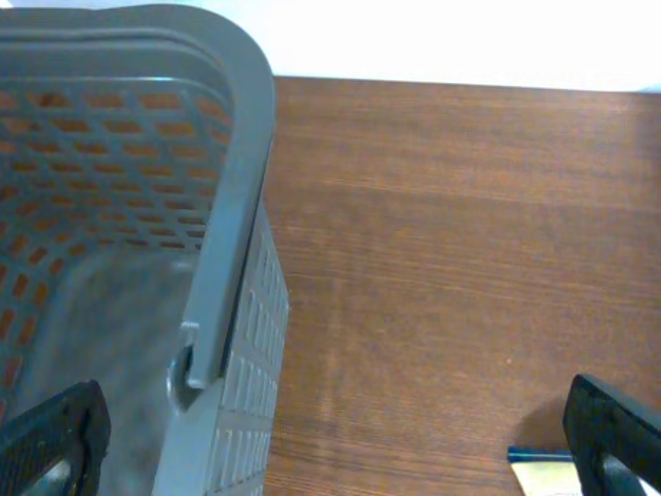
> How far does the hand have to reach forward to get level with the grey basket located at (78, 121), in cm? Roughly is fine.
Estimated 26 cm.
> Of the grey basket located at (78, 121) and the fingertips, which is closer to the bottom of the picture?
The fingertips are closer to the bottom edge than the grey basket located at (78, 121).
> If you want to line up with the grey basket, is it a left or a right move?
Hmm, left.
